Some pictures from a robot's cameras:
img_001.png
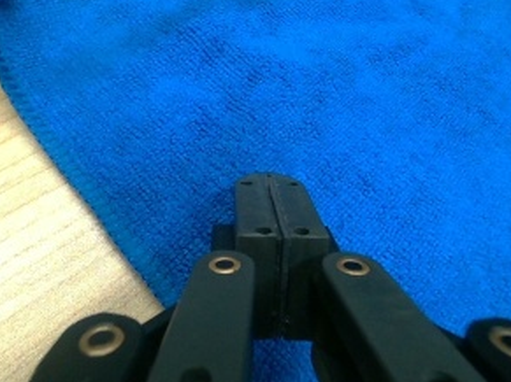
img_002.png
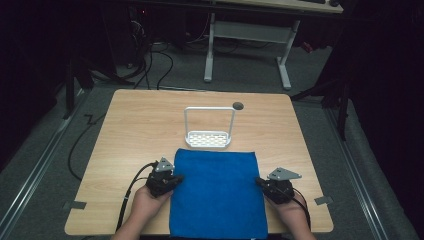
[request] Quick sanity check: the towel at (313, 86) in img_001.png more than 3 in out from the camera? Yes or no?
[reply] Yes
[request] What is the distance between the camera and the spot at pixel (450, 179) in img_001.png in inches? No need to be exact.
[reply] About 7 in
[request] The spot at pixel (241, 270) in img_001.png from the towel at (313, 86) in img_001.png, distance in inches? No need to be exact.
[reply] About 4 in
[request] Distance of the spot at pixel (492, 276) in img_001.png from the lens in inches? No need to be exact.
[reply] About 6 in
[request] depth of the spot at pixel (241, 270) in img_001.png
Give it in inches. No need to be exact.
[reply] About 3 in
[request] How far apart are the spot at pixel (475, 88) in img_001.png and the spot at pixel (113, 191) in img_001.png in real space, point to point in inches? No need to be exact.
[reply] About 7 in
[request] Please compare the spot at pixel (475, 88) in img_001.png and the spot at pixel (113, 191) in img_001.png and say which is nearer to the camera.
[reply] The spot at pixel (113, 191) in img_001.png
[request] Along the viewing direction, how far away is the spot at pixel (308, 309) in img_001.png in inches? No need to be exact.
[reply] About 3 in
